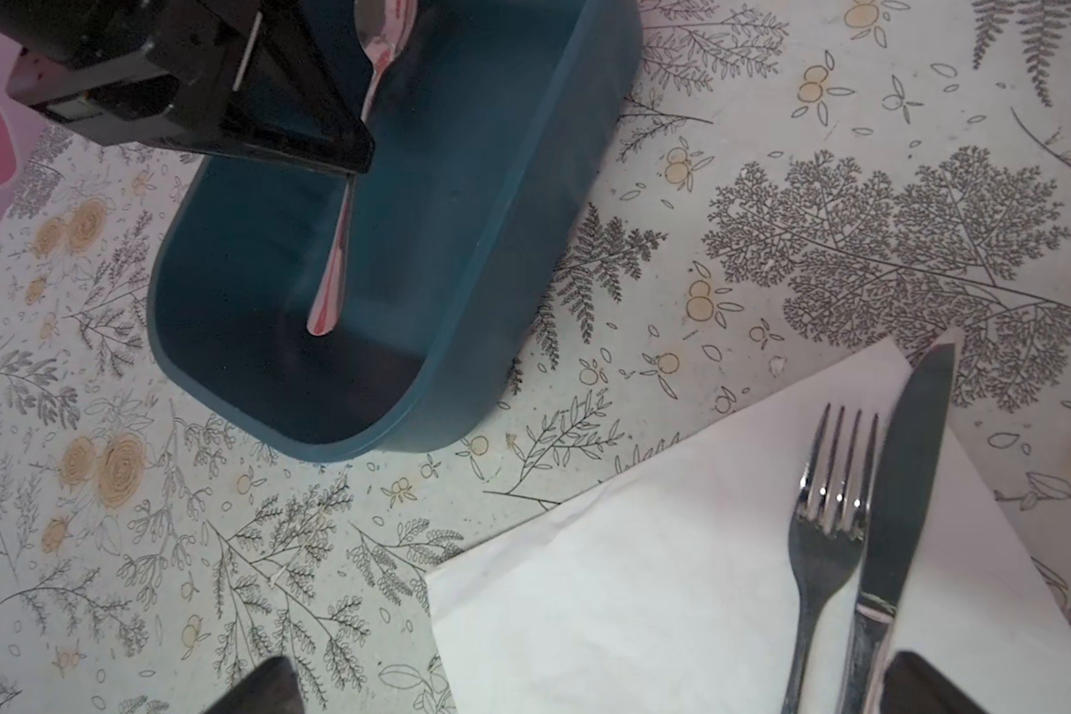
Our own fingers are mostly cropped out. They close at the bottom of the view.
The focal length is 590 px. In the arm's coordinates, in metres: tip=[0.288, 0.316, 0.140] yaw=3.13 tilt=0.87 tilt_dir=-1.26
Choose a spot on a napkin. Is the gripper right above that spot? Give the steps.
Napkin: at (615, 618)
Where the gripper would land: (713, 633)
Gap right in the image ~ -0.035 m
Gap up in the image ~ 0.004 m
Image right, in the arm's axes = (cos(yaw), sin(yaw)) = (cos(3.13), sin(3.13)) = (-1.000, 0.012)
Image up, in the arm's axes = (-sin(yaw), cos(yaw)) = (-0.012, -1.000)
Move = gap right * image right + gap up * image up = -0.035 * (-1.000, 0.012) + 0.004 * (-0.012, -1.000) = (0.035, -0.004) m
Goal = tip + move = (0.288, 0.316) + (0.035, -0.004) = (0.323, 0.312) m
Length of the move = sqrt(0.035**2 + (-0.004)**2) = 0.035 m
Lined up (within 0.02 m)? 0.035 >= 0.02, so no
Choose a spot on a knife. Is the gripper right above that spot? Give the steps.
Knife: at (903, 479)
Where the gripper would land: (713, 633)
Gap right in the image ~ 0.065 m
Gap up in the image ~ 0.045 m
Image right, in the arm's axes = (cos(yaw), sin(yaw)) = (cos(3.13), sin(3.13)) = (-1.000, 0.012)
Image up, in the arm's axes = (-sin(yaw), cos(yaw)) = (-0.012, -1.000)
Move = gap right * image right + gap up * image up = 0.065 * (-1.000, 0.012) + 0.045 * (-0.012, -1.000) = (-0.066, -0.044) m
Goal = tip + move = (0.288, 0.316) + (-0.066, -0.044) = (0.222, 0.272) m
Length of the move = sqrt((-0.066)**2 + (-0.044)**2) = 0.079 m
Lined up (within 0.02 m)? 0.079 >= 0.02, so no
